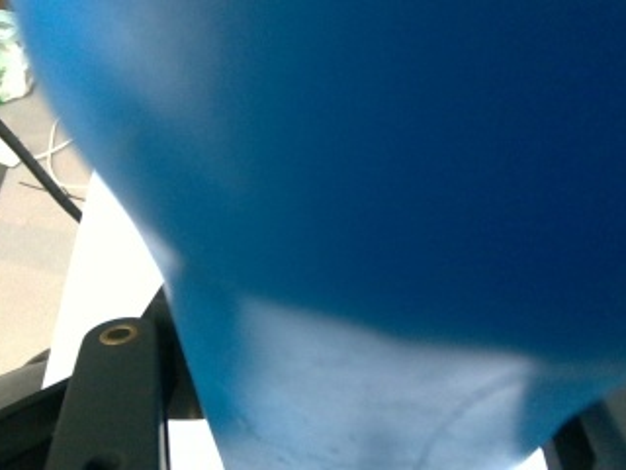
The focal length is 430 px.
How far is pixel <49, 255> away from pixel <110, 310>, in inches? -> Approximately 38.6 in
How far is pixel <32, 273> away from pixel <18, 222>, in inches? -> Approximately 8.6 in
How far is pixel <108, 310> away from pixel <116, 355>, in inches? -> Approximately 11.0 in
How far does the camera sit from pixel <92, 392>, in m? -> Approximately 0.062 m
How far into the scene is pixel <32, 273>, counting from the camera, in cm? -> Approximately 108.0 cm
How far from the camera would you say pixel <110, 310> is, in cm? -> Approximately 31.7 cm
